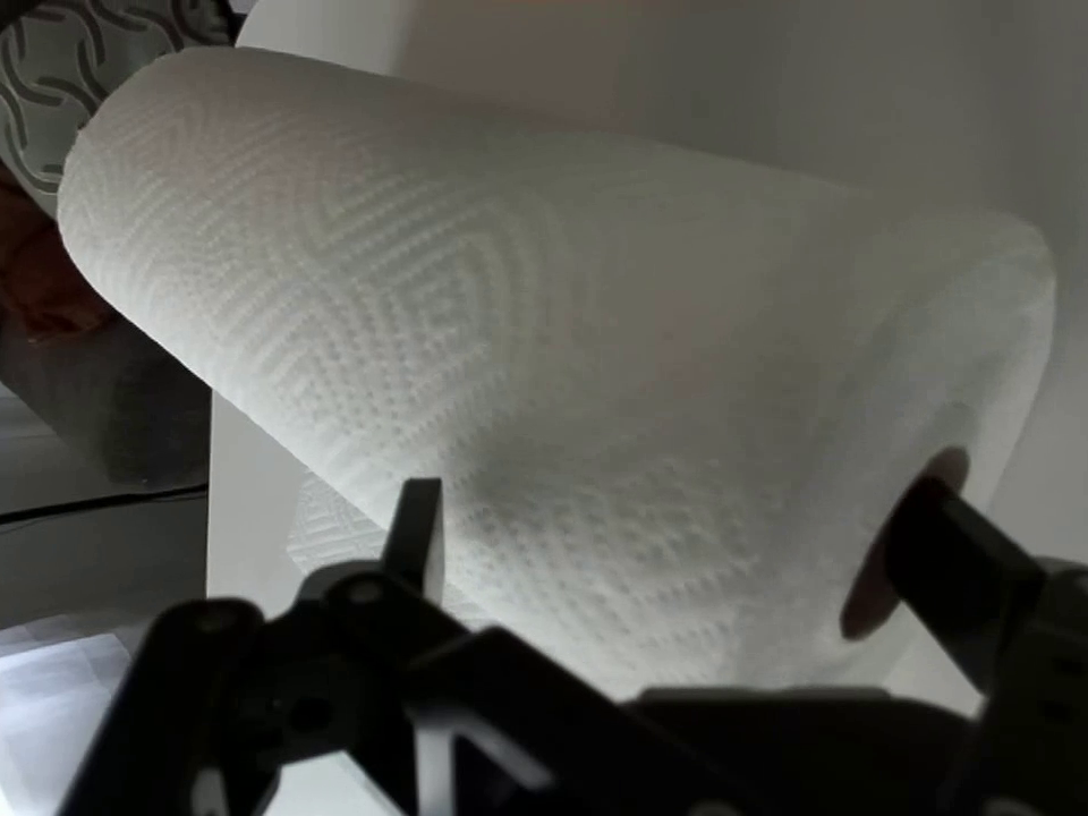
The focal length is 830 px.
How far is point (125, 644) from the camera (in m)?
1.237
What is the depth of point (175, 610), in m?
0.108
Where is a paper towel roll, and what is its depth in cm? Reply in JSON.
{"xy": [489, 283], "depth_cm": 16.3}
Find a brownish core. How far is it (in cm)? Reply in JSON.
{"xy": [869, 602], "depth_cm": 16.7}
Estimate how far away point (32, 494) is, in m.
1.719
